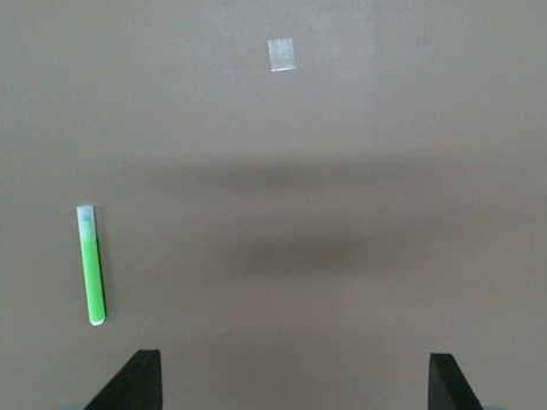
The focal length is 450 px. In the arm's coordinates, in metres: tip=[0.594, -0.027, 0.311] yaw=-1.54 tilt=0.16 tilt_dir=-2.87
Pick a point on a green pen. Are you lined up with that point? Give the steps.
Green pen: at (85, 215)
Going straight down, the gripper lands at: (303, 178)
Error right in the image ≈ -0.226 m
Error up in the image ≈ -0.031 m
Image right, in the arm's axes = (cos(yaw), sin(yaw)) = (cos(-1.54), sin(-1.54)) = (0.031, -1.000)
Image up, in the arm's axes = (-sin(yaw), cos(yaw)) = (1.000, 0.031)
Move = error right * image right + error up * image up = -0.226 * (0.031, -1.000) + (-0.031) * (1.000, 0.031) = (-0.038, 0.225) m
New position = tip + move = (0.594, -0.027) + (-0.038, 0.225) = (0.556, 0.198) m
Length of the move = sqrt((-0.038)^2 + 0.225^2) = 0.228 m
Lined up (within 0.02 m)? 0.228 >= 0.02, so no
